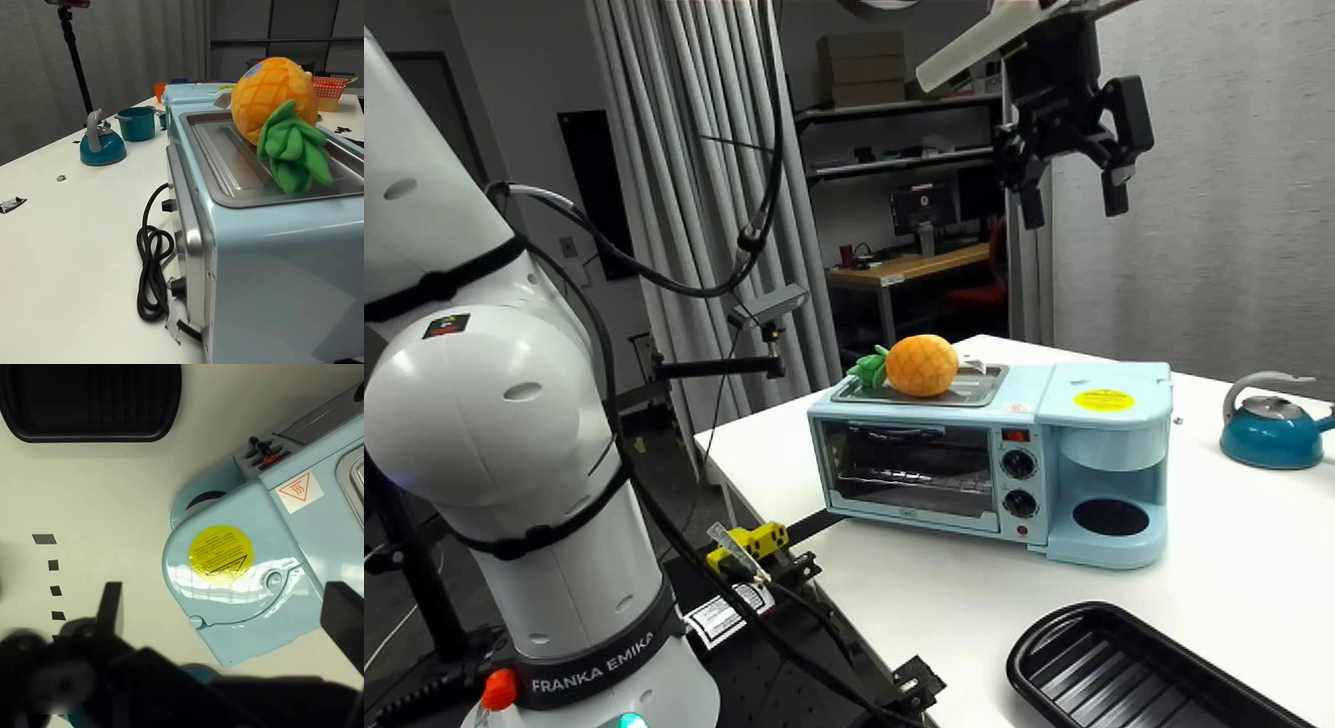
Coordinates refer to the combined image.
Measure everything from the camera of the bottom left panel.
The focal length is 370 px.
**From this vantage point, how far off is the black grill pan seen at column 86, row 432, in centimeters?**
51.9 centimeters.

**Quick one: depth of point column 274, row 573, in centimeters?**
38.3 centimeters.

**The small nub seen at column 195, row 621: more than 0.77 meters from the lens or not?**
No.

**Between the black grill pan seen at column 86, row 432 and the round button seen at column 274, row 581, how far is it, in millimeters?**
331 millimeters.

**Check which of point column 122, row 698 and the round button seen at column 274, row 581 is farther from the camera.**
The round button seen at column 274, row 581.

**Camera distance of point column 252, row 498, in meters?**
0.359 meters.

